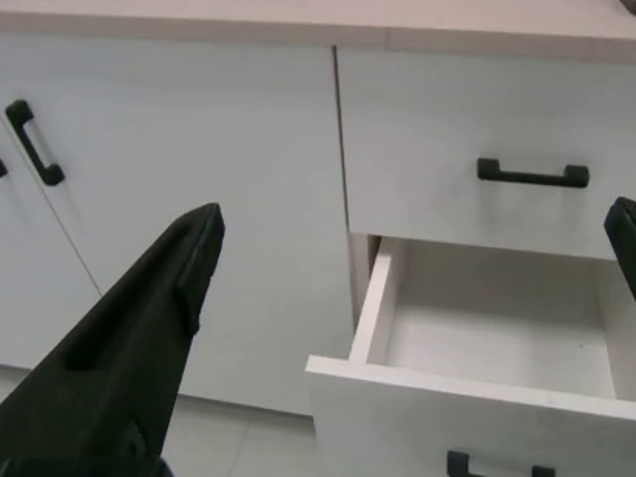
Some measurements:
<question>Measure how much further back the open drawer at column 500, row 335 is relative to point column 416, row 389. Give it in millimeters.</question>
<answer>About 225 millimetres</answer>
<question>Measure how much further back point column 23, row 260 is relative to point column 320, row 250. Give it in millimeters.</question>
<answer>About 170 millimetres</answer>
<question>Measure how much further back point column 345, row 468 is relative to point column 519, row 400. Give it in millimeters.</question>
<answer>About 154 millimetres</answer>
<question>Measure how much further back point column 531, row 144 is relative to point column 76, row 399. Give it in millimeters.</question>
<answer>About 367 millimetres</answer>
